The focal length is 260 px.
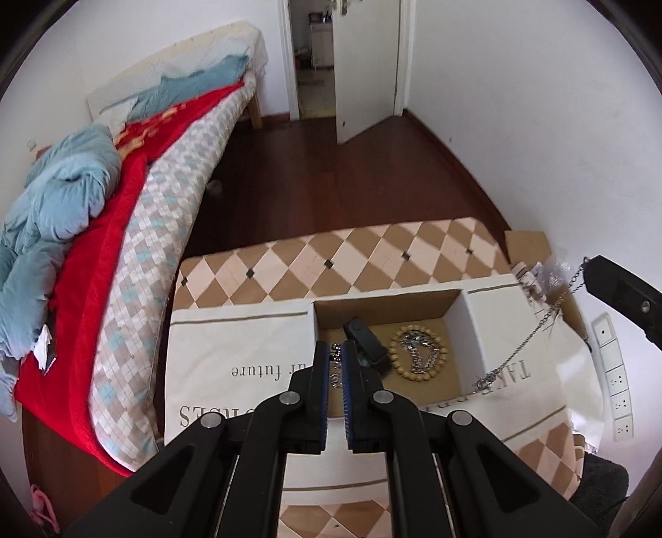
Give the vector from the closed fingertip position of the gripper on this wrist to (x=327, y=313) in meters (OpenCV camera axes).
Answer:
(-0.007, 0.002, 0.159)

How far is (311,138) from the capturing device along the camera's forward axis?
155.3 centimetres

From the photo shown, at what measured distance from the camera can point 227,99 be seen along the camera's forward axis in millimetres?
927

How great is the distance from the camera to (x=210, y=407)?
268 millimetres

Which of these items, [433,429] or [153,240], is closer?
[433,429]

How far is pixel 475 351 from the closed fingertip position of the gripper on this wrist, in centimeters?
19.8

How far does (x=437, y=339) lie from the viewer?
0.305 metres

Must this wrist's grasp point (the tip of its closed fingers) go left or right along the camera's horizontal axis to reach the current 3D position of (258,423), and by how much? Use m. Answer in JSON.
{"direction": "left", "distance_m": 0.023}

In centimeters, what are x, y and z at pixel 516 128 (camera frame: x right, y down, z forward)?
(77.8, -64.6, 71.7)

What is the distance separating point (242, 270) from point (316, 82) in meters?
3.358

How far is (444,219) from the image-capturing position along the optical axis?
3.572 ft

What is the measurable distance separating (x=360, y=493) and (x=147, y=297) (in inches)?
17.66

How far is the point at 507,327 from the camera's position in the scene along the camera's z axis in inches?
12.34

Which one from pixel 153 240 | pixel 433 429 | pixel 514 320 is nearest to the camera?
pixel 433 429

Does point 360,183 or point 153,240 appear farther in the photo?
point 360,183

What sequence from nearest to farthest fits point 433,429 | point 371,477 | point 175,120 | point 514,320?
point 433,429, point 371,477, point 514,320, point 175,120

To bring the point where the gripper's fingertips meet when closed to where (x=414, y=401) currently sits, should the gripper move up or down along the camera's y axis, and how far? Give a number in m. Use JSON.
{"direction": "down", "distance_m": 0.110}

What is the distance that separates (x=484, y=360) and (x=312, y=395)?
8.72 inches

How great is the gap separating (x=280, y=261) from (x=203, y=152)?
1.872 ft

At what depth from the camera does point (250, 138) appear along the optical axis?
1618mm

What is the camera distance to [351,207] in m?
1.126

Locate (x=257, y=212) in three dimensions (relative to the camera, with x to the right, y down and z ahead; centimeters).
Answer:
(-35.8, -32.0, 113.1)

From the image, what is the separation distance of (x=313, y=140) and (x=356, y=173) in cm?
50.8

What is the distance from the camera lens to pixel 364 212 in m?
1.109

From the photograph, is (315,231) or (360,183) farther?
(360,183)

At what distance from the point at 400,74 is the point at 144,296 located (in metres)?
2.183

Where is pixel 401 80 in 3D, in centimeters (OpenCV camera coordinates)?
(54.6, -160.9, 151.6)
